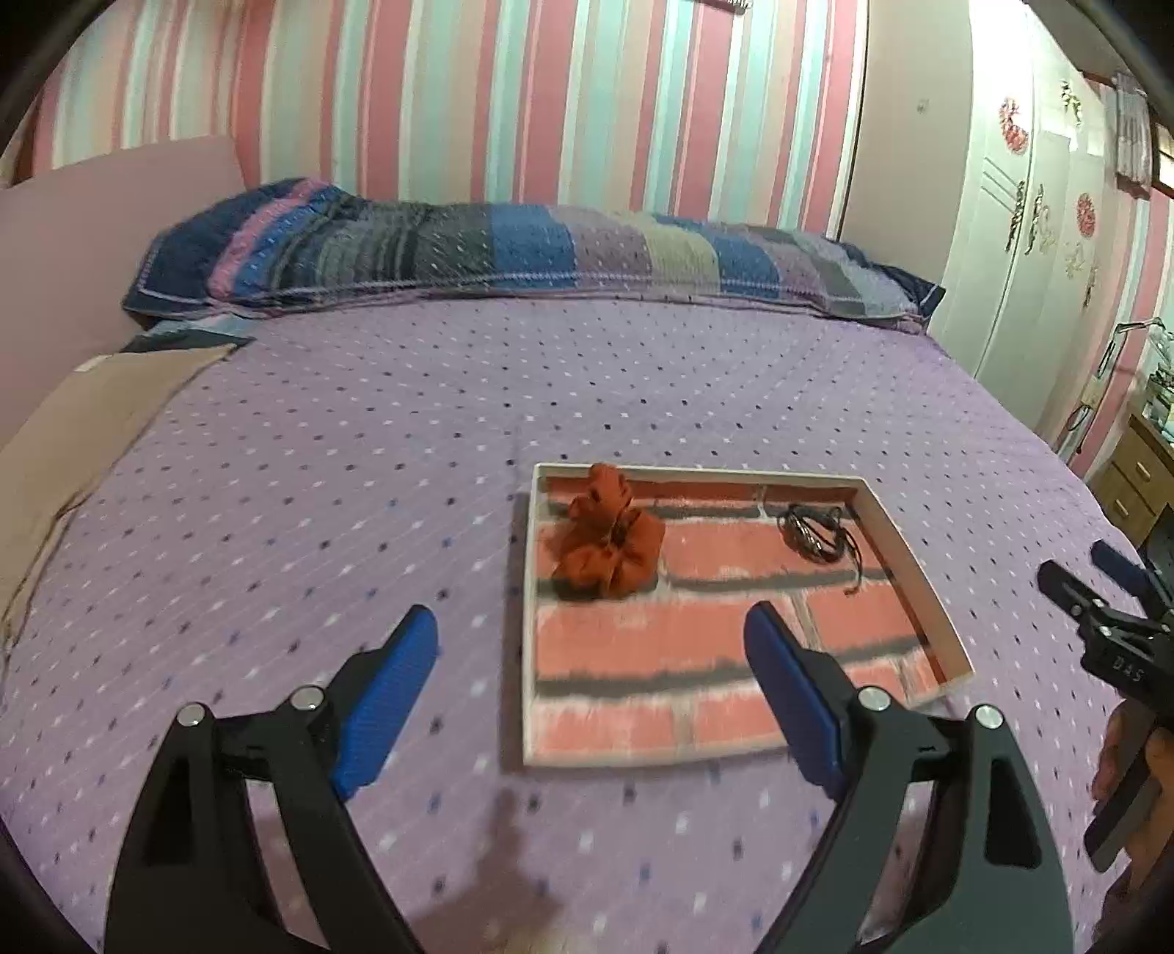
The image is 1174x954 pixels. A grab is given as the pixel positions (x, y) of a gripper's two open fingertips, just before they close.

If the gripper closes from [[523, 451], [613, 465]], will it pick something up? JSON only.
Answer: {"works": false, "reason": "misses"}

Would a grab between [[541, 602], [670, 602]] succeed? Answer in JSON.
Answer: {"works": false, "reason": "slips"}

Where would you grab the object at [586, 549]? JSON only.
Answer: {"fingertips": [[553, 501], [670, 512]]}

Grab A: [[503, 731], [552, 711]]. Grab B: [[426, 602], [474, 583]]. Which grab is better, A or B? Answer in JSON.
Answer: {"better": "A", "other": "misses"}

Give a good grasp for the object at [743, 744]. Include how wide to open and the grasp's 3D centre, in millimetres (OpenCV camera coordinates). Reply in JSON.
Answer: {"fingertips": [[498, 704], [555, 671]], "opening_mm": 40, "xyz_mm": [-35, 121, 244]}

